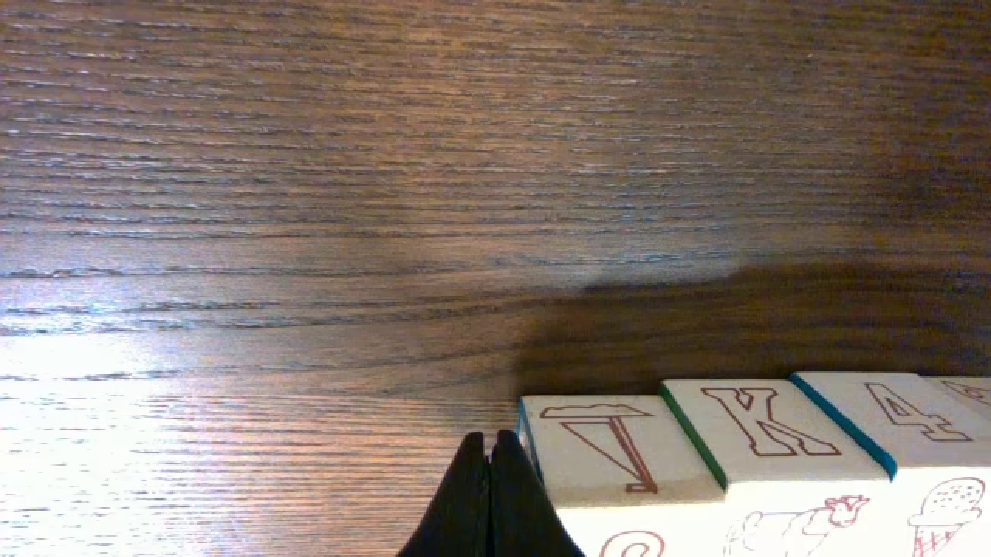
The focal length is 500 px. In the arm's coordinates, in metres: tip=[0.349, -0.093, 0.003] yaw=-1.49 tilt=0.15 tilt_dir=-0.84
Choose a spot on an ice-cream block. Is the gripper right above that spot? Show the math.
Ice-cream block: at (920, 432)
Spot straight below the gripper: (485, 414)
Error right in the picture ≈ 0.081 m
Error up in the picture ≈ 0.006 m (as if seen from straight overhead; perspective puts the point's pixel below the landing spot)
Picture right, in the arm's axes = (cos(yaw), sin(yaw)) = (cos(-1.49), sin(-1.49)) = (0.081, -0.997)
Picture up, in the arm's axes = (-sin(yaw), cos(yaw)) = (0.997, 0.081)
Move = error right · picture right + error up · picture up = 0.081 · (0.081, -0.997) + 0.006 · (0.997, 0.081) = (0.013, -0.080) m
New position = tip + move = (0.349, -0.093) + (0.013, -0.080) = (0.362, -0.173) m
Distance to move = √(0.013² + (-0.080)²) = 0.081 m
Lined up (within 0.02 m)? 0.081 ≥ 0.02, so no
